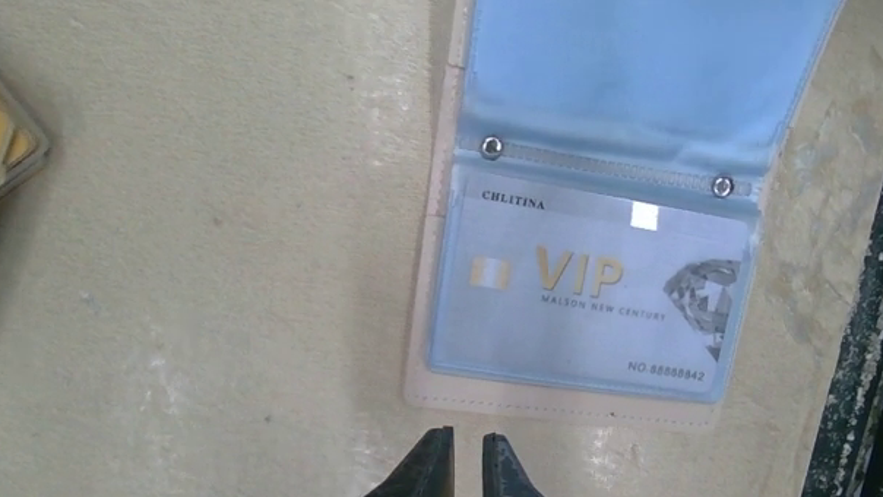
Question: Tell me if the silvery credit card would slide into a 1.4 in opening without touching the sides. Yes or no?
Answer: no

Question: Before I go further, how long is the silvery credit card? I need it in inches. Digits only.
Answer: 3.9

